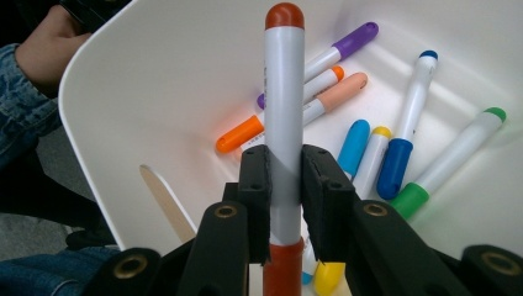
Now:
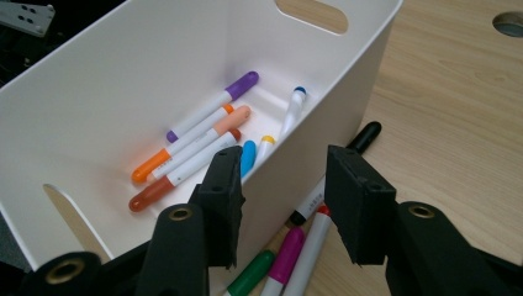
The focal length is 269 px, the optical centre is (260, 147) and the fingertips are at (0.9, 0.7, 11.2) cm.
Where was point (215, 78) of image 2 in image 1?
[322, 29]
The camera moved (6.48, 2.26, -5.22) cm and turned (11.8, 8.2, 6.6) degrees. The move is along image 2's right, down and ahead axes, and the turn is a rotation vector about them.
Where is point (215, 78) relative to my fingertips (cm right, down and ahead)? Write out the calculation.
In image 1: (322, 29)
Lens distortion: small
With the camera's turn undone = (322, 29) rotated by (-11.8, -8.2, -6.6) degrees = (270, 88)
Disparity in x = 270 − 215 = 55 px
Pixels from centre = 270 − 260 = 10 px
Depth = (focal length × move right − pixels from centre × move ahead) ÷ disparity = (269 × 6.48 − 10 × (-5.22)) ÷ 55 = (1743.12 − (-52.2)) ÷ 55 = 1795.32 ÷ 55 = 32.6 cm
Right of the camera = (x − centre x) × depth ÷ focal length = (215 − 260) × 32.6 ÷ 269 = -5.5 cm
Down from the camera = (y − centre y) × depth ÷ focal length = (78 − 147) × 32.6 ÷ 269 = -8.4 cm
Offset = (right, down, depth) − fingertips = (-5.5, -8.4, 32.6) − (0.9, 0.7, 11.2) = (-6.4, -9.1, 21.4) cm
Between the fingers? no
